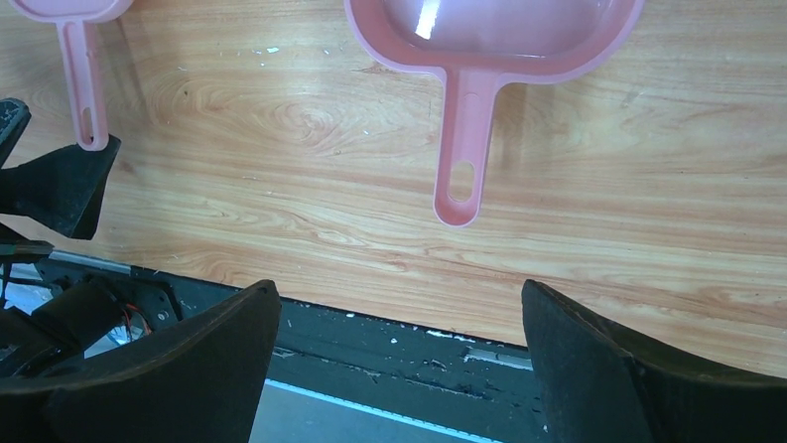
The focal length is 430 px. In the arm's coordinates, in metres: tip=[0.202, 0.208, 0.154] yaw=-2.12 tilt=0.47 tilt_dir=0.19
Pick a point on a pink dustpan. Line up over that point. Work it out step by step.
Pink dustpan: at (487, 44)
Going straight down, the gripper lands at: (451, 179)
Gap right in the image ≈ 0.007 m
Gap up in the image ≈ 0.063 m
Image right, in the arm's axes = (cos(yaw), sin(yaw)) = (cos(-2.12), sin(-2.12)) = (-0.522, -0.853)
Image up, in the arm's axes = (-sin(yaw), cos(yaw)) = (0.853, -0.522)
Move = gap right × image right + gap up × image up = 0.007 × (-0.522, -0.853) + 0.063 × (0.853, -0.522) = (0.050, -0.039) m
New position = tip + move = (0.202, 0.208) + (0.050, -0.039) = (0.252, 0.169) m
Length of the move = √(0.050² + (-0.039)²) = 0.063 m
Lined up already (within 0.02 m)? 0.063 ≥ 0.02, so no
